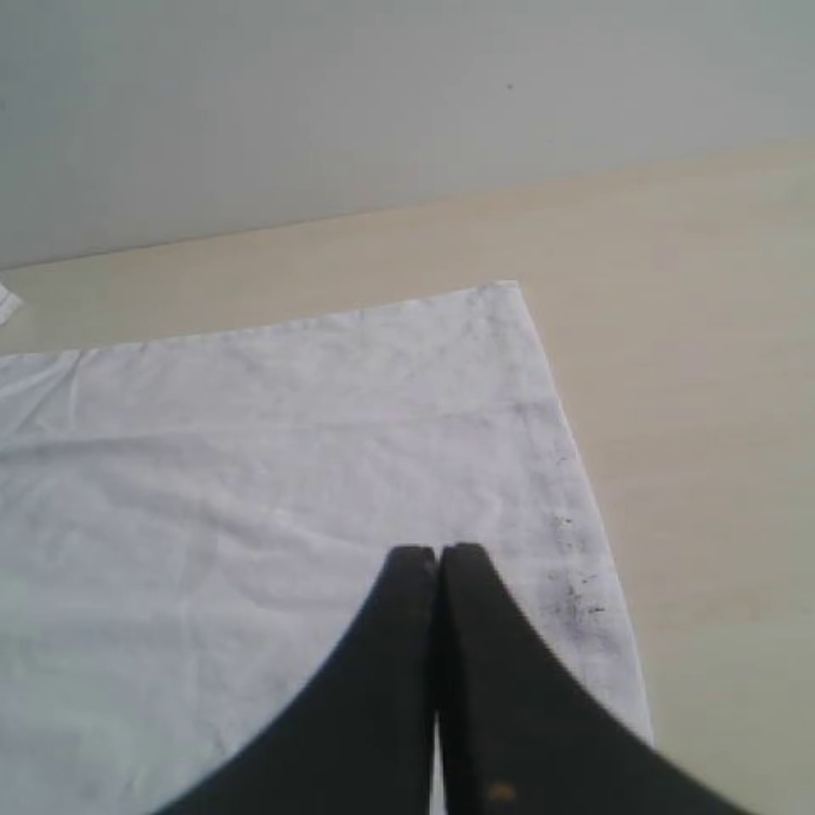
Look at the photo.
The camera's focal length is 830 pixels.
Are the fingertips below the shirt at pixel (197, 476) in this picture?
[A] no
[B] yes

[B]

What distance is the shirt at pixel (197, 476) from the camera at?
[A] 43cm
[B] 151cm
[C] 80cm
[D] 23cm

[A]

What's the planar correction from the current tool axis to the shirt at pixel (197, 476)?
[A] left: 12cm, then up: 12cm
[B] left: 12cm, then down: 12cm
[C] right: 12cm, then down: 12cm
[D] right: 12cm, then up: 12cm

[B]

